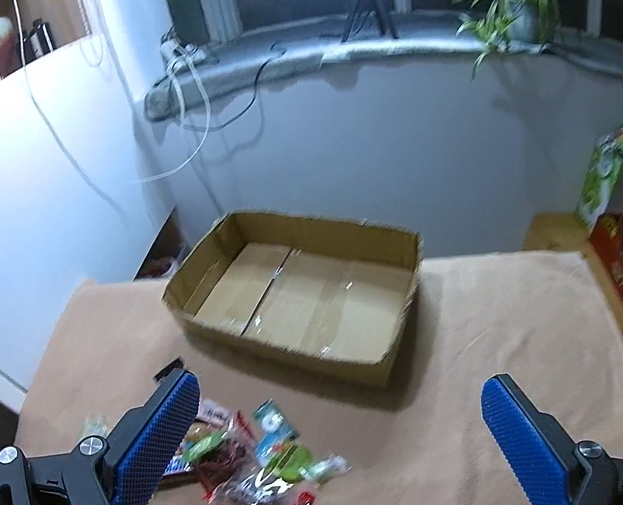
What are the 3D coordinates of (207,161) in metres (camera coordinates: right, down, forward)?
(-0.256, -0.225, 0.792)

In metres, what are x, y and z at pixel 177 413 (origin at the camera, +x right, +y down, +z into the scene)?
(-0.043, 0.049, 0.092)

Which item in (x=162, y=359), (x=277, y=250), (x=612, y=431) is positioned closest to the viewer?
(x=612, y=431)

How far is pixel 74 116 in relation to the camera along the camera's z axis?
1.694 feet

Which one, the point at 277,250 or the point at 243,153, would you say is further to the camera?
the point at 243,153

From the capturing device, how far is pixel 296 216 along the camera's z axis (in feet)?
1.374

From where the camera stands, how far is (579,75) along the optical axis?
1.632 feet

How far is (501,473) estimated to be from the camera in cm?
21.3

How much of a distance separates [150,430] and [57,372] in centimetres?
47.8

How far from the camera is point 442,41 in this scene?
1.827 ft

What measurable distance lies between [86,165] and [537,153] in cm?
98.2

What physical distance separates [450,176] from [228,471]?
73.7 centimetres

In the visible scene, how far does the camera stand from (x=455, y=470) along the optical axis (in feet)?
0.748

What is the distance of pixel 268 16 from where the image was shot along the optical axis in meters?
1.173

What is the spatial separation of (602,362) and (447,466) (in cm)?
20.5

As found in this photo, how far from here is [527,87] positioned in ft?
1.832

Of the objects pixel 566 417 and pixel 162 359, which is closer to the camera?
pixel 566 417
